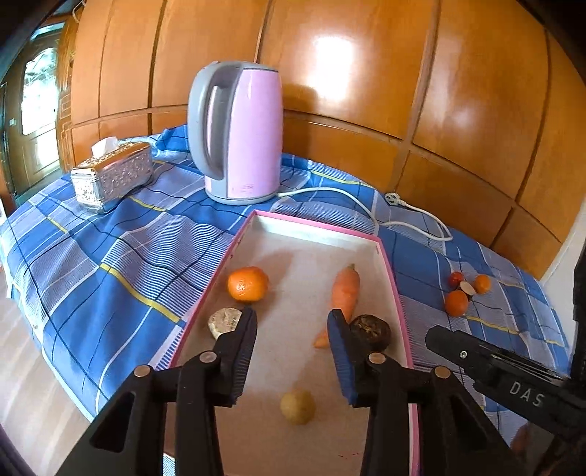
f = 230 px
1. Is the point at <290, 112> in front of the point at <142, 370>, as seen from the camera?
no
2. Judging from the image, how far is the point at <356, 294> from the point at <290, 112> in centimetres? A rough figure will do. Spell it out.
forty-five centimetres
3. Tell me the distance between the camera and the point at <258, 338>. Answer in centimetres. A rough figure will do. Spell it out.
nineteen centimetres
